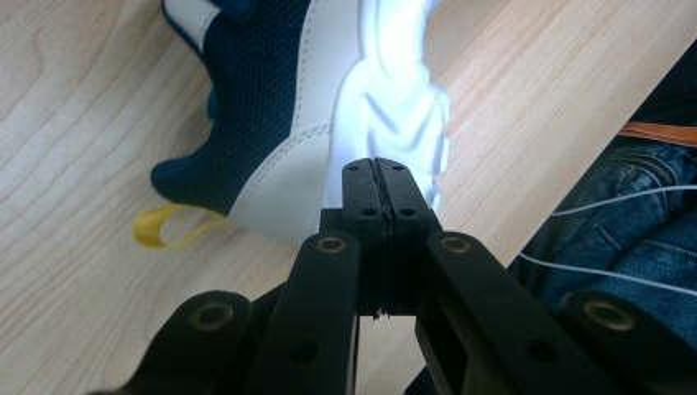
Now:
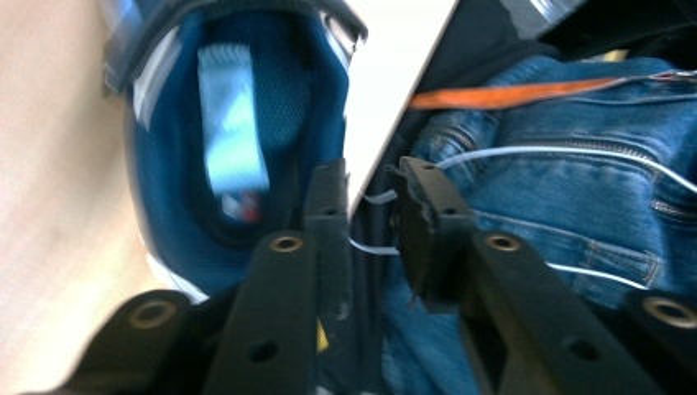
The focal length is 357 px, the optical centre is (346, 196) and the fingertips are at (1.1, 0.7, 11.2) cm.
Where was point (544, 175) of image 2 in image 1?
out of view
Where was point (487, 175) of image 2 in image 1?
[679, 212]
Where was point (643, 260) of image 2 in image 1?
out of view
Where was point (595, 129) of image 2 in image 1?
out of view
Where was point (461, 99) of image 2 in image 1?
[662, 132]
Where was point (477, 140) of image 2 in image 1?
[678, 178]
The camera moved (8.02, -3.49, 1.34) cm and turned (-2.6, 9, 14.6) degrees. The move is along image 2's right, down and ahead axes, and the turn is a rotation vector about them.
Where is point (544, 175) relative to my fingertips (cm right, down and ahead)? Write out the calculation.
Match in image 1: out of view, so can't triangulate
Estimated depth ≈ 23.3 cm
Right of the camera = (x − centre x) × depth ÷ focal length = (544 − 346) × 23.3 ÷ 357 = 12.9 cm
Down from the camera = (y − centre y) × depth ÷ focal length = (175 − 196) × 23.3 ÷ 357 = -1.4 cm
Offset = (right, down, depth) − fingertips = (12.9, -1.4, 23.3) − (1.1, 0.7, 11.2) = (11.8, -2.1, 12.1) cm
Is that point where the fingertips would close? no
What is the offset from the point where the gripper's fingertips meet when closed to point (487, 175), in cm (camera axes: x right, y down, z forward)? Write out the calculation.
Match in image 1: (679, 212)
Lens distortion: small
Corrected for the turn = (679, 212) rotated by (2.6, -9, -14.6) degrees = (581, 127)
Disparity in x = 581 − 487 = 94 px
Pixels from centre = 581 − 346 = 235 px
Depth = (focal length × move right − pixels from centre × move ahead) ÷ disparity = (357 × 8.02 − 235 × 1.34) ÷ 94 = (2863.14 − 314.9) ÷ 94 = 2548.24 ÷ 94 = 27.1 cm
Right of the camera = (x − centre x) × depth ÷ focal length = (487 − 346) × 27.1 ÷ 357 = 10.7 cm
Down from the camera = (y − centre y) × depth ÷ focal length = (175 − 196) × 27.1 ÷ 357 = -1.6 cm
Offset = (right, down, depth) − fingertips = (10.7, -1.6, 27.1) − (1.1, 0.7, 11.2) = (9.6, -2.3, 15.9) cm
Is that point where the fingertips would close? no
